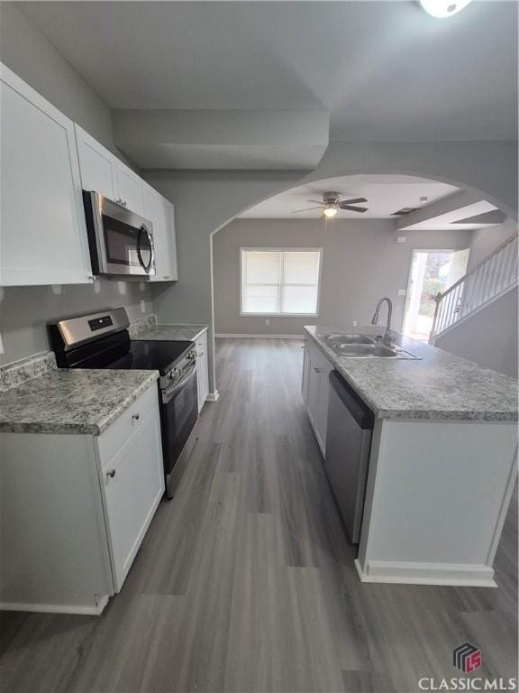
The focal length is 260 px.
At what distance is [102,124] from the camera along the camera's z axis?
2051 millimetres

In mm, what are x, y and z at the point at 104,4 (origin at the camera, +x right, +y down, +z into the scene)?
(-772, -1694, 1316)

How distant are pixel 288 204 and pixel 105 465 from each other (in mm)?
4936

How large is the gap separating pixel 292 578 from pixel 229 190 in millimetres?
3151

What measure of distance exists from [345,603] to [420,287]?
24.9ft

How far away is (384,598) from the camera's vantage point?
126 centimetres

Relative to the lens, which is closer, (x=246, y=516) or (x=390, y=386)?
(x=390, y=386)

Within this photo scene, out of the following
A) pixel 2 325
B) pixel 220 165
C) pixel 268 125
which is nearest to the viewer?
pixel 2 325

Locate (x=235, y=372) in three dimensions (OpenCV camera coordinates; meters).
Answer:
(-0.38, 0.41, 4.23)

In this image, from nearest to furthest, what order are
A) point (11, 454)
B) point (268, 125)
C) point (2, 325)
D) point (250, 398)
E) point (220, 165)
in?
point (11, 454) → point (2, 325) → point (268, 125) → point (220, 165) → point (250, 398)

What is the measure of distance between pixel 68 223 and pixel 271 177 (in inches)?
82.5

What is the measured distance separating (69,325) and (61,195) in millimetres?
713

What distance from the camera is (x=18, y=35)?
4.39 ft

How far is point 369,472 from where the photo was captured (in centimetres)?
125

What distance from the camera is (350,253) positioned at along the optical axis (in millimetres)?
6129

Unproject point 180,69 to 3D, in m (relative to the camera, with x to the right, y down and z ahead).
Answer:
(-0.52, -1.82, 1.75)

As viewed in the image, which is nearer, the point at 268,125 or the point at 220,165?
the point at 268,125

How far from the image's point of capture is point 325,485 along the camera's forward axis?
197 cm

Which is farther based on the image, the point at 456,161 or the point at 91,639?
the point at 456,161

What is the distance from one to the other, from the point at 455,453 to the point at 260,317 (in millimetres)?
5580

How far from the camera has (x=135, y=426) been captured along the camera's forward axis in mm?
1275

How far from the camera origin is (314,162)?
8.19 ft

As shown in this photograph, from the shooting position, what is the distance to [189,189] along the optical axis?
2.75 m
